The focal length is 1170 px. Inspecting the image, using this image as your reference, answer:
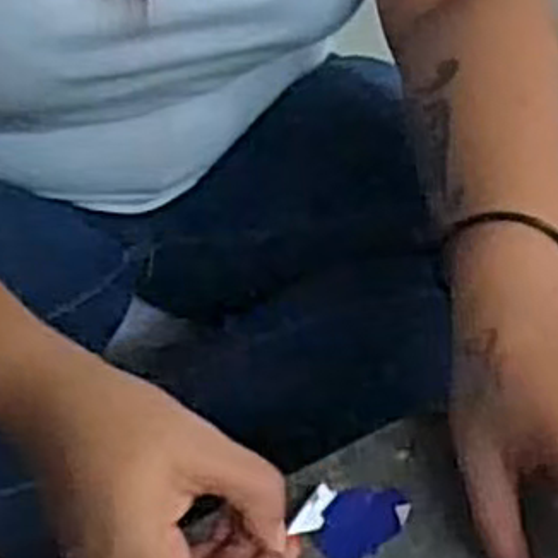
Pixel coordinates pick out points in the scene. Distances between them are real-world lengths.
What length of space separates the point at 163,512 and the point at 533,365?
0.15m

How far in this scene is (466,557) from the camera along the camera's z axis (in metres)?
0.46

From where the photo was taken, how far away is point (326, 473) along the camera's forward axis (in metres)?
0.49

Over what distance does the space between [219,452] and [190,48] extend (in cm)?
26.7

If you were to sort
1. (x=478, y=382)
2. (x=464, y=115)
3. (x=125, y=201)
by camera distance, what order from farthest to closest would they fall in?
(x=125, y=201) → (x=464, y=115) → (x=478, y=382)

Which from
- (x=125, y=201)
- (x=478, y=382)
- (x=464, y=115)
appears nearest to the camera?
(x=478, y=382)

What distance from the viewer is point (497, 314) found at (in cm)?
46.4

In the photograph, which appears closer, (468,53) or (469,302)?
(469,302)

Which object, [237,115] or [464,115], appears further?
[237,115]

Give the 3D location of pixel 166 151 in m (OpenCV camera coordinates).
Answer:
(-0.065, -0.074, 0.690)

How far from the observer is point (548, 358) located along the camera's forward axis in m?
0.44

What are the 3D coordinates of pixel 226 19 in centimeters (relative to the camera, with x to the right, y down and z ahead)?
(-2.6, -12.8, 59.3)

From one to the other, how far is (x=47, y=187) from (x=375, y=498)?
1.024 feet

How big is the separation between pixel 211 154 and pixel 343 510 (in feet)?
0.98

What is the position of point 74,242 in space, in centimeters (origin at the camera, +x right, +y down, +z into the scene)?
(-12.4, -2.2, 71.1)

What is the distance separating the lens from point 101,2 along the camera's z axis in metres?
0.56

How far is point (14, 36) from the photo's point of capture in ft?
1.86

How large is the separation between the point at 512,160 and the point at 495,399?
134mm

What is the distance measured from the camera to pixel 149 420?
39.7 cm

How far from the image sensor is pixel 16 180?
0.69m

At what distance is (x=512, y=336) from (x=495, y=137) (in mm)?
121

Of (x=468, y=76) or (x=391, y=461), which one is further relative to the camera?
(x=468, y=76)

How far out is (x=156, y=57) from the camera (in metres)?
0.60
